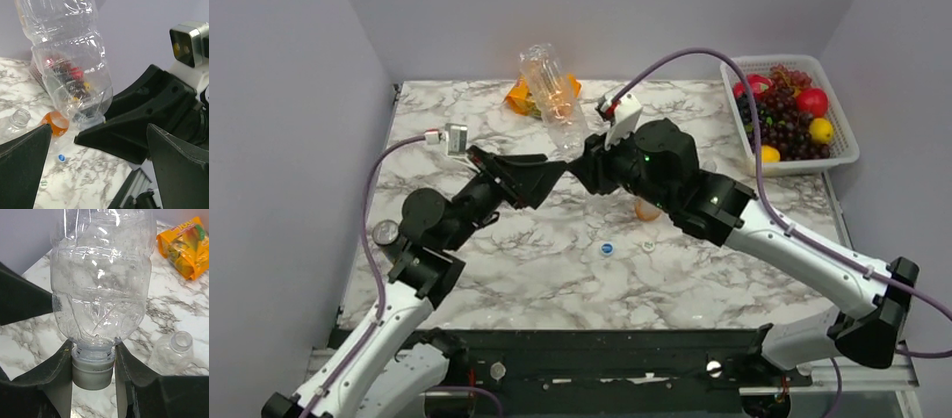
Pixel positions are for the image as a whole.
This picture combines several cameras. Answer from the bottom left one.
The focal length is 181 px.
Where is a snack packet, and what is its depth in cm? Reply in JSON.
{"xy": [193, 248], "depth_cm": 48.6}
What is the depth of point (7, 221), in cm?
53.2
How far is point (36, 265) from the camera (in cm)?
64.1
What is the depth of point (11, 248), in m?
0.588
